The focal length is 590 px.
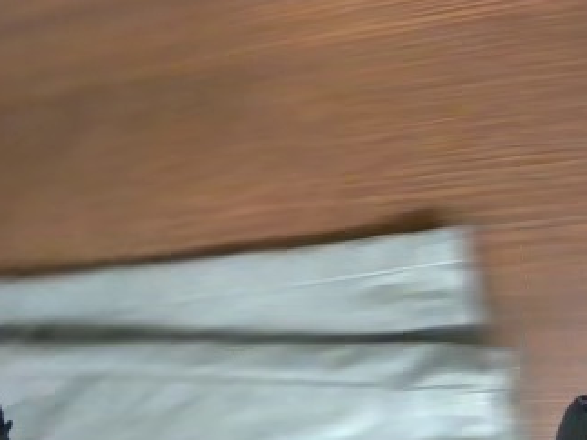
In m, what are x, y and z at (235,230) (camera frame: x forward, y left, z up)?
(0.270, 0.027, -0.004)

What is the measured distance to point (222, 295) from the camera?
270 millimetres

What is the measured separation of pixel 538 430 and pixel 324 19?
19.6 cm

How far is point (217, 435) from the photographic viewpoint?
266 mm

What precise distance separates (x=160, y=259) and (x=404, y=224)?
0.374ft

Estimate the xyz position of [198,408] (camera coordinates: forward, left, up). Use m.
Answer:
(0.269, 0.043, -0.085)

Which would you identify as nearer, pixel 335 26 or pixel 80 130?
pixel 335 26

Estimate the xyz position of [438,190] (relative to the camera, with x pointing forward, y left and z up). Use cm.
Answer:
(25.0, -6.1, 1.3)

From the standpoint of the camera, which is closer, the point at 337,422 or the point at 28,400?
the point at 337,422

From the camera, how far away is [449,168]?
0.250 meters

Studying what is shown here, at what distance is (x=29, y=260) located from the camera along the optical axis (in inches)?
11.54

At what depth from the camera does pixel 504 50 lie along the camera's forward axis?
0.248 meters

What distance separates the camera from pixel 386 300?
0.252 metres

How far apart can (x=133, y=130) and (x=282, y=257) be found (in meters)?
0.097

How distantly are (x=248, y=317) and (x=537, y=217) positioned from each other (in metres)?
0.130

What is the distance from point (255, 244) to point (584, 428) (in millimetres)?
189

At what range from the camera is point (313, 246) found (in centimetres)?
26.1

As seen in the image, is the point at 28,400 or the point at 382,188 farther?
the point at 28,400

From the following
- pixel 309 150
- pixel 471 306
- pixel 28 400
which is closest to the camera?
pixel 471 306

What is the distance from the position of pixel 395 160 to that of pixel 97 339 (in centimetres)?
16.3

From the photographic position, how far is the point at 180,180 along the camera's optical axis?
27.8 centimetres

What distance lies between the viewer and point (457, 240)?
24.7cm

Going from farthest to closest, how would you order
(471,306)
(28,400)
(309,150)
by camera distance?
(28,400), (309,150), (471,306)
